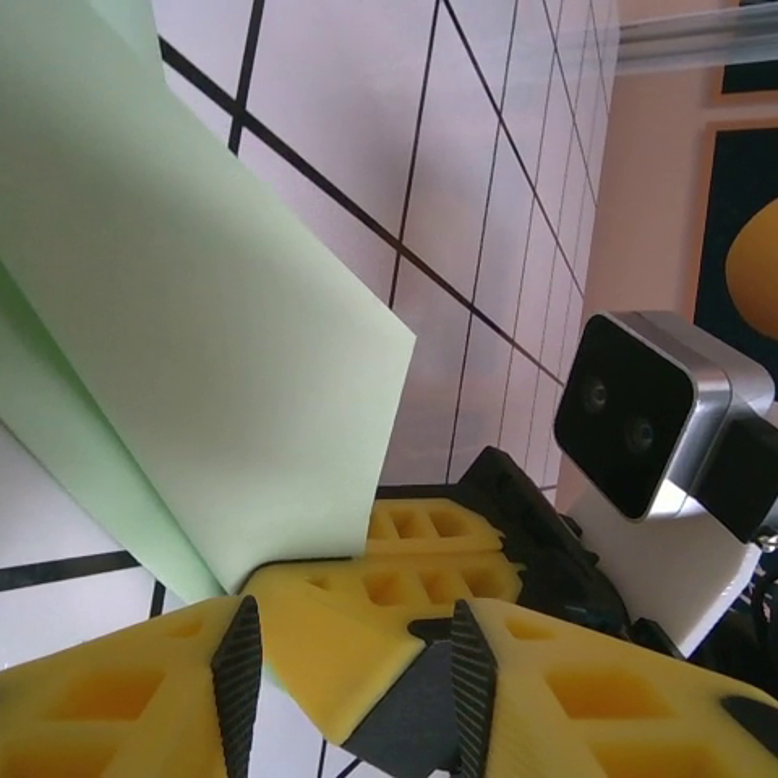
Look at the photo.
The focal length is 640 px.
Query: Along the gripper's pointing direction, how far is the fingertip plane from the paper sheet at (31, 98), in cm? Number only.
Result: 4
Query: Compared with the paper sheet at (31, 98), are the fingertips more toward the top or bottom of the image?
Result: bottom
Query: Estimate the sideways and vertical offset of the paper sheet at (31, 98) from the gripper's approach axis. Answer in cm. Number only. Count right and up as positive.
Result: -5, 7
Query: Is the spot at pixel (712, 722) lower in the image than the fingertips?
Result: yes
